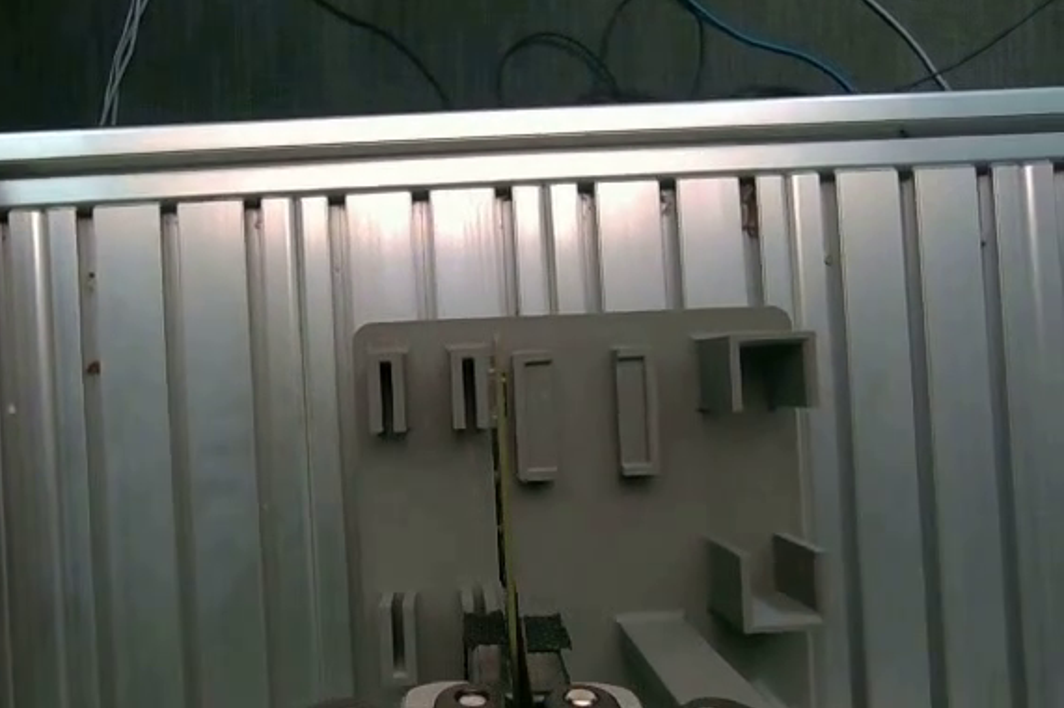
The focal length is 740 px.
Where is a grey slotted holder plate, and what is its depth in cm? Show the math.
Pixel: (580, 541)
Edges: (346, 497), (799, 501)
Size in pixels = sqrt((799 - 346)**2 + (501 - 497)**2) = 453 px
True size ~ 21.4 cm
Depth = focal length * true size / size in pixels = 740 * 21.4 / 453 = 35.0 cm
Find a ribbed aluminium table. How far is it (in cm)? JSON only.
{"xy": [151, 468], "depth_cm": 34.5}
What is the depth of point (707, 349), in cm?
33.3
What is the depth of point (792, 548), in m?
0.329
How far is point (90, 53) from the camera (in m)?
1.202
